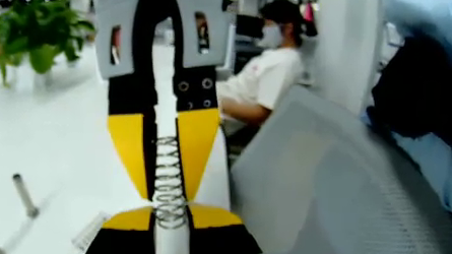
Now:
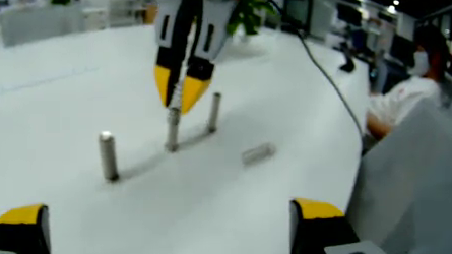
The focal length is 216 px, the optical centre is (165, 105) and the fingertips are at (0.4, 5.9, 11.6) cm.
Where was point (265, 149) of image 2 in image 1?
[98, 225]
